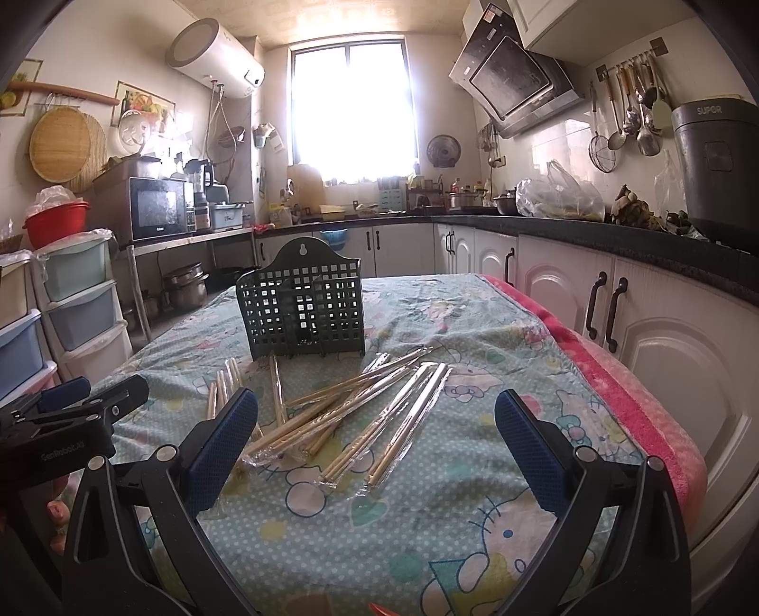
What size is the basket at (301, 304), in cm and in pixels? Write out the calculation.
Real span ≈ 17.4 cm
Edge pixels: (296, 238), (302, 354)
Span in pixels = √((302 − 296)² + (354 − 238)²) = 116 px
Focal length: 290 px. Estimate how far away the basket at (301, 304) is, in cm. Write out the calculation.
Distance from the camera = focal length × real span / span in pixels = 290 × 17.4 / 116 = 43.5 cm
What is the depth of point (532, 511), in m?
0.138
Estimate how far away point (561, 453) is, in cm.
6.3
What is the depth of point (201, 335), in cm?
49.4
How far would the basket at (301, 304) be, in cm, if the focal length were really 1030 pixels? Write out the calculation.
Distance from the camera = focal length × real span / span in pixels = 1030 × 17.4 / 116 = 154.5 cm
